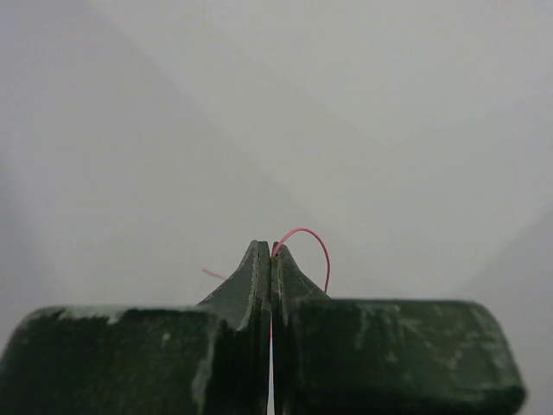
> please estimate depth for pixel (504, 245)
A rough figure will do.
57 centimeters
> please estimate depth for pixel (22, 277)
A rough figure will do.
37 centimeters
> please estimate depth for pixel (86, 240)
A rough figure will do.
38 centimeters
> please estimate depth for pixel (63, 302)
A rough figure will do.
39 centimeters
> please estimate depth for pixel (259, 69)
A rough figure will do.
39 centimeters
> please estimate depth for pixel (17, 268)
A rough figure will do.
37 centimeters
